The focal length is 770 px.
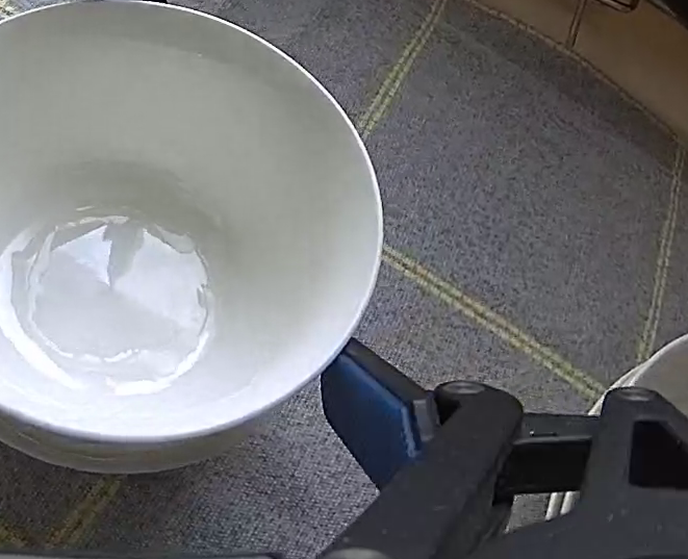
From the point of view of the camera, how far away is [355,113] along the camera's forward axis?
1.007ft

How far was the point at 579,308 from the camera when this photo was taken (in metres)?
0.30

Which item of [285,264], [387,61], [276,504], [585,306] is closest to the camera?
[285,264]

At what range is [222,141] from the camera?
0.18 metres

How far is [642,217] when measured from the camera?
13.31 inches

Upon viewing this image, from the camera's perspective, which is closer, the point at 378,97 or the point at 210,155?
the point at 210,155

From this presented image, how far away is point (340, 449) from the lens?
23.8cm

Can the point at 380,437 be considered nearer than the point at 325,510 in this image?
Yes

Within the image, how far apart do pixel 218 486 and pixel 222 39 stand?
127 mm

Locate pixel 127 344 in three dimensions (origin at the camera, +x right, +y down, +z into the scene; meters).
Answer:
(-0.047, 0.015, 0.166)

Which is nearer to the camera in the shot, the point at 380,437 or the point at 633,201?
the point at 380,437

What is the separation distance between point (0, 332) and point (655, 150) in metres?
0.32

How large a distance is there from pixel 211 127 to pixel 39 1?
0.526 feet

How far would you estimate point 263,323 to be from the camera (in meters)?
0.16

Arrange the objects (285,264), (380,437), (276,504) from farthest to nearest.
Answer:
1. (276,504)
2. (285,264)
3. (380,437)

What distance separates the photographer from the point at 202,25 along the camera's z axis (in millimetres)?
167

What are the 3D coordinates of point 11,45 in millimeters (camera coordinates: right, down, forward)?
(-71, -51, 151)

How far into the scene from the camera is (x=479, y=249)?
29.6cm

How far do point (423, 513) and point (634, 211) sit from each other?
11.66 inches

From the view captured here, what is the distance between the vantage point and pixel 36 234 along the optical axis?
0.17 m

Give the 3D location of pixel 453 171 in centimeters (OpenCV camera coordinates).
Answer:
(4.5, -4.2, 31.0)

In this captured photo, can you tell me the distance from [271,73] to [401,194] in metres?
0.13
